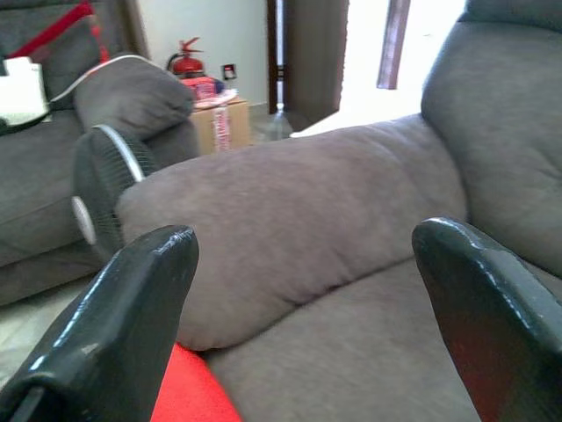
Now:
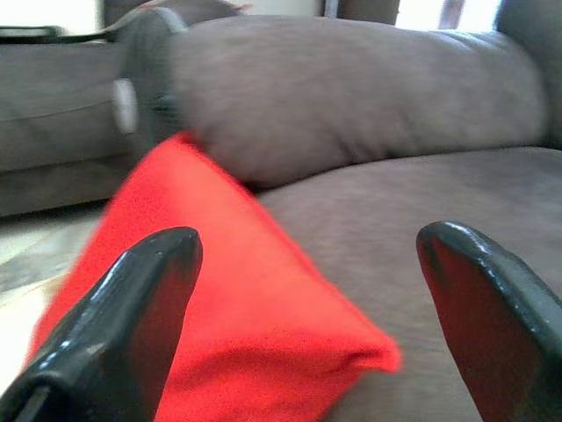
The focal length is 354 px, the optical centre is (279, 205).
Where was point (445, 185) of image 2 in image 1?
[375, 339]
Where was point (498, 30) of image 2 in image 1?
[422, 116]
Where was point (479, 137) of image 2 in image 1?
[408, 250]
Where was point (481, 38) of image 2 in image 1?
[408, 136]
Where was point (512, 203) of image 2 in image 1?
[427, 361]
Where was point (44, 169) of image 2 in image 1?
[8, 268]
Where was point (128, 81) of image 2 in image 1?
[84, 202]
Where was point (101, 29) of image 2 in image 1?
[47, 105]
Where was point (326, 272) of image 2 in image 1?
out of view
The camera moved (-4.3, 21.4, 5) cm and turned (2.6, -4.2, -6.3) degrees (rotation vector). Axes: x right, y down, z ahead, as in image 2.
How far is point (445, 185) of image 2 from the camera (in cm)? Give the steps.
Same point in image 1: (375, 339)
Lens distortion: small
Without the rotation = (375, 339) rotated by (-2.6, 4.2, 6.3) degrees = (389, 373)
Shift in y = 373 − 185 = 188 px
Pixels from centre = 373 − 205 = 168 px
Depth = (focal length × move down − pixels from centre × move ahead) / shift = (354 × 21.4 − 168 × 5) / 188 = (7575.6 − 840) / 188 = 6735.6 / 188 = 35.8 cm
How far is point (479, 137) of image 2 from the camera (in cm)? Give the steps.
Same point in image 1: (408, 250)
Lens distortion: small
Without the rotation = (408, 250) rotated by (-2.6, 4.2, 6.3) degrees = (432, 284)
Shift in y = 284 − 137 = 147 px
Pixels from centre = 284 − 205 = 79 px
Depth = (focal length × move down − pixels from centre × move ahead) / shift = (354 × 21.4 − 79 × 5) / 147 = (7575.6 − 395) / 147 = 7180.6 / 147 = 48.8 cm
